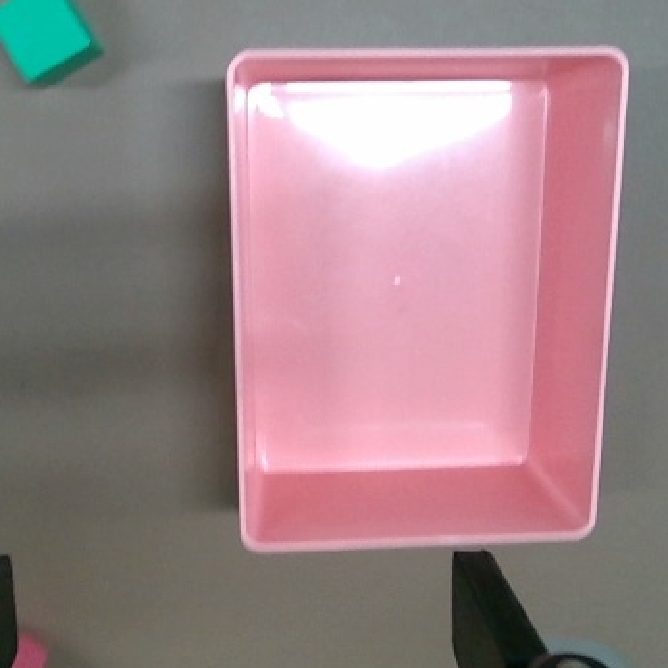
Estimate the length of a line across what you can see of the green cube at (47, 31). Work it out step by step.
Real span ≈ 5.7 cm
Opposite edges: (6, 56), (82, 11)
Span in the image = sqrt((82 - 6)^2 + (56 - 11)^2) = 88 px
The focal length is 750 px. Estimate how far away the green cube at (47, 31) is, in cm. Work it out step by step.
Depth = focal length * real span / span in the image = 750 * 5.7 / 88 = 48.6 cm
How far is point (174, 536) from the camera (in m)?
0.602
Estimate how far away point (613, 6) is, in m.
0.529
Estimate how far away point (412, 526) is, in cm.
51.6
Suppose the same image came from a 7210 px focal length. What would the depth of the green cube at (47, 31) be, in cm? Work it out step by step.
Depth = focal length * real span / span in the image = 7210 * 5.7 / 88 = 467.0 cm
